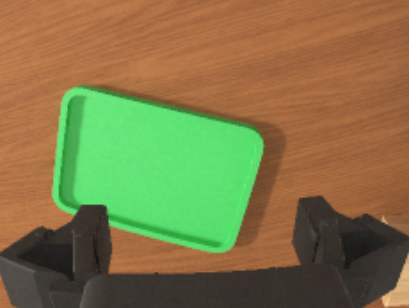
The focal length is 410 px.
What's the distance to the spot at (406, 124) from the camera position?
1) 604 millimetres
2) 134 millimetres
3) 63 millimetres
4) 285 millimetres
4)
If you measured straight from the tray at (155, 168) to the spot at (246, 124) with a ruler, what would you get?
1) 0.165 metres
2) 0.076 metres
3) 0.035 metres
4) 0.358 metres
2)
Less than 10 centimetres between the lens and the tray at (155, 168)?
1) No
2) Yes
1)
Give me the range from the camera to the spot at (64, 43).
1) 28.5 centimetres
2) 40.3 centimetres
1)
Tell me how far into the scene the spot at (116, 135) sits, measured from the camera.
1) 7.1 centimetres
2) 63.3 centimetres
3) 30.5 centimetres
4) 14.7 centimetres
3)
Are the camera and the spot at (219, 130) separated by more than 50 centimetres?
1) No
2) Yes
1)
